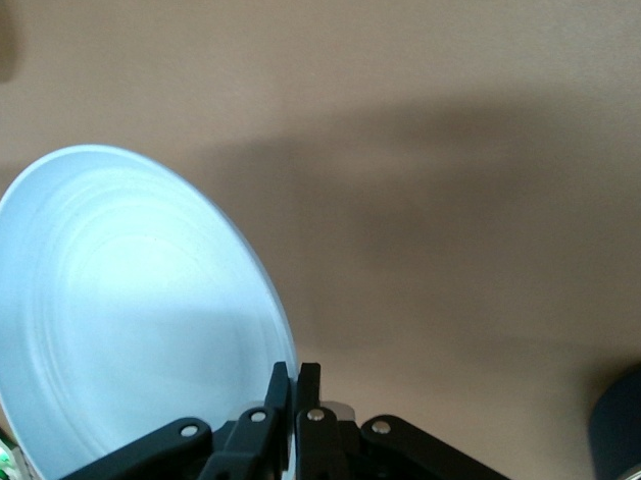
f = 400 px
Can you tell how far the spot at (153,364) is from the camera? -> around 8.3 in
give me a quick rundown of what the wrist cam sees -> A black two-finger gripper at the bottom is at the rim of a pale blue plate, which fills much of the left side. Behind it is a plain beige surface with soft shadows. A dark rounded object is partly in view at the lower right edge.
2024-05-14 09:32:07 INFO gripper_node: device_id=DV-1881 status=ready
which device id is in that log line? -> DV-1881
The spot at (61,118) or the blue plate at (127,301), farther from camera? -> the spot at (61,118)
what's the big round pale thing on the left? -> It's a light blue plate, or a similar shallow round dish.
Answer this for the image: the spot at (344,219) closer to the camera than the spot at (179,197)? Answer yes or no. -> no
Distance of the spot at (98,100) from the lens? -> around 16.7 in
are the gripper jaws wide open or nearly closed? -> nearly closed
